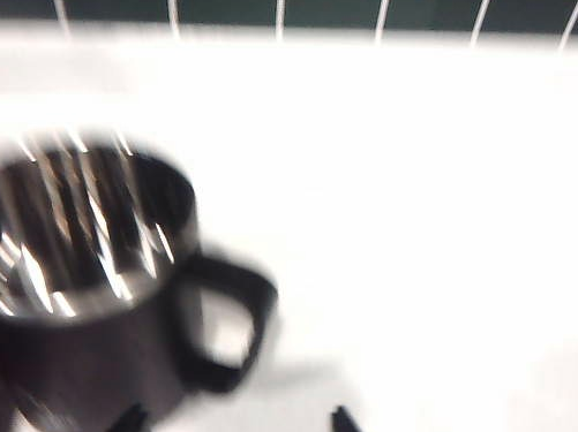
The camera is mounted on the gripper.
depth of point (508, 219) The depth is 34.2 centimetres.
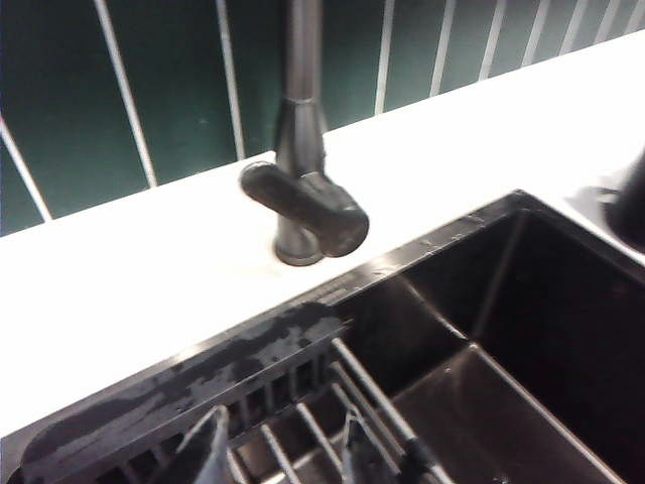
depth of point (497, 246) The depth is 46.2 centimetres.
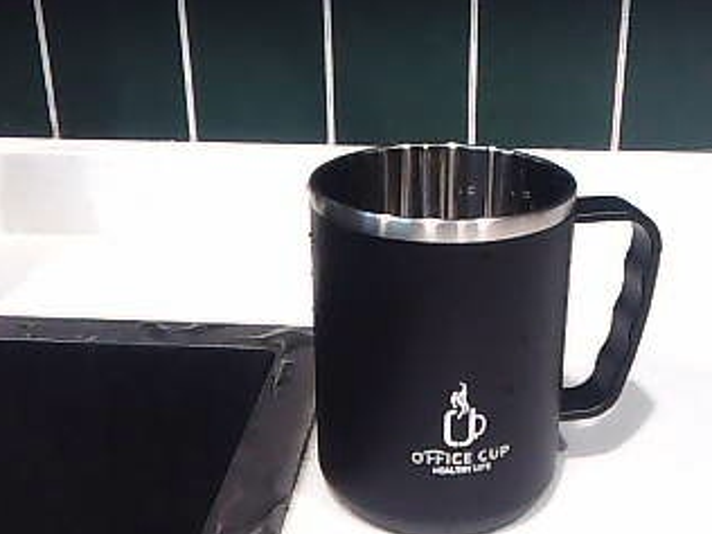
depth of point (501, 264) The depth is 29.1 centimetres.
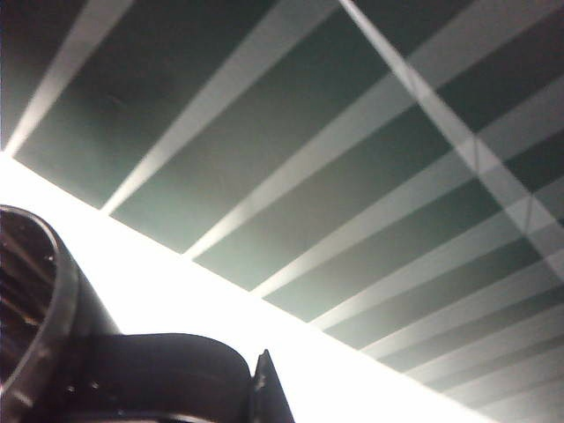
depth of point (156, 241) The depth is 34.1 centimetres.
